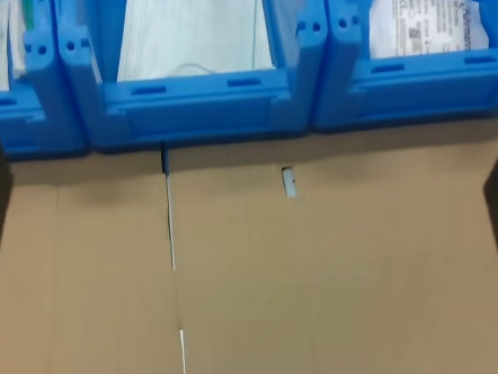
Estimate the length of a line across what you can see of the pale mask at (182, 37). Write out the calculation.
True size ~ 10.2 cm
Edge pixels: (123, 37), (266, 37)
Apparent size = 266 - 123 = 143 px
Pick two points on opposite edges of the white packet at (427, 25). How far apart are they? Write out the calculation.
True size ~ 8.1 cm
Edge pixels: (370, 25), (481, 25)
Apparent size = 481 - 370 = 111 px
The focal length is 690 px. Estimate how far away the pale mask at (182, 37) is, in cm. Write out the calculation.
Depth = focal length * true size / apparent size = 690 * 10.2 / 143 = 49.2 cm
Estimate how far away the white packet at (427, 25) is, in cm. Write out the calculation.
Depth = focal length * true size / apparent size = 690 * 8.1 / 111 = 50.4 cm
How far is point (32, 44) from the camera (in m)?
0.378
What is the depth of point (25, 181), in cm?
46.4
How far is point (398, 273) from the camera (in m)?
0.426
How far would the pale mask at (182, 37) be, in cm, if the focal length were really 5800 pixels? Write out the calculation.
Depth = focal length * true size / apparent size = 5800 * 10.2 / 143 = 413.7 cm
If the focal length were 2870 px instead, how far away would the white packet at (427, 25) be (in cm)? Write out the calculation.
Depth = focal length * true size / apparent size = 2870 * 8.1 / 111 = 209.4 cm
